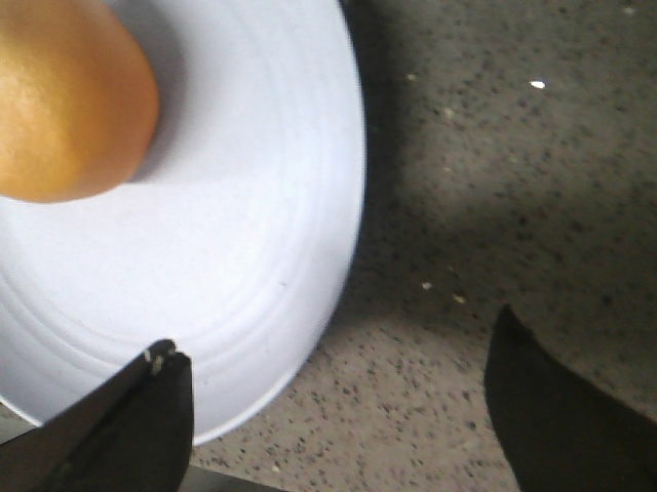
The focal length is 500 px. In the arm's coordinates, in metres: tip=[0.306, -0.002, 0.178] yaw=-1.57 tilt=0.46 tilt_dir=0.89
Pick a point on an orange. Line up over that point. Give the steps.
Orange: pixel (78, 91)
Spot straight below the gripper: (404, 309)
Gap right in the image ≈ -0.084 m
Gap up in the image ≈ 0.073 m
Image right, in the arm's axes = (cos(yaw), sin(yaw)) = (cos(-1.57), sin(-1.57)) = (0.001, -1.000)
Image up, in the arm's axes = (-sin(yaw), cos(yaw)) = (1.000, 0.001)
Move = gap right × image right + gap up × image up = -0.084 × (0.001, -1.000) + 0.073 × (1.000, 0.001) = (0.073, 0.084) m
Goal = tip + move = (0.306, -0.002) + (0.073, 0.084) = (0.379, 0.082) m
Distance to move = √(0.073² + 0.084²) = 0.111 m
Lined up to begin with (within 0.02 m)? 0.111 ≥ 0.02, so no
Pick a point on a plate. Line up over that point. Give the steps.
Plate: pixel (220, 253)
Spot straight below the gripper: (404, 309)
Gap right in the image ≈ -0.071 m
Gap up in the image ≈ 0.019 m
Image right, in the arm's axes = (cos(yaw), sin(yaw)) = (cos(-1.57), sin(-1.57)) = (0.001, -1.000)
Image up, in the arm's axes = (-sin(yaw), cos(yaw)) = (1.000, 0.001)
Move = gap right × image right + gap up × image up = -0.071 × (0.001, -1.000) + 0.019 × (1.000, 0.001) = (0.019, 0.071) m
Goal = tip + move = (0.306, -0.002) + (0.019, 0.071) = (0.325, 0.069) m
Distance to move = √(0.019² + 0.071²) = 0.073 m
Lined up to begin with (within 0.02 m)? 0.073 ≥ 0.02, so no
